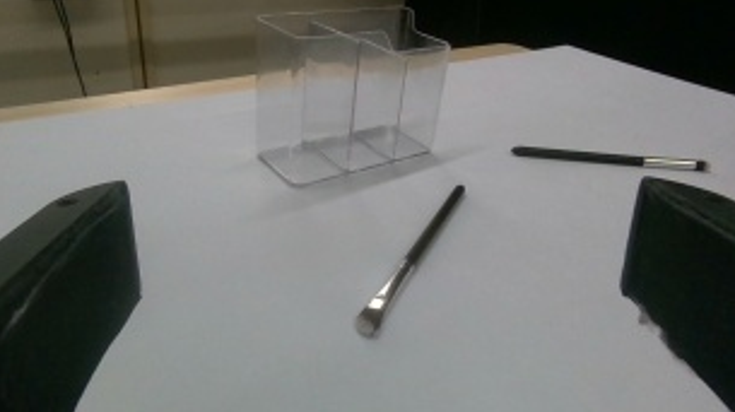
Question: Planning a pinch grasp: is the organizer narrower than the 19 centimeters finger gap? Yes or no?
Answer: yes

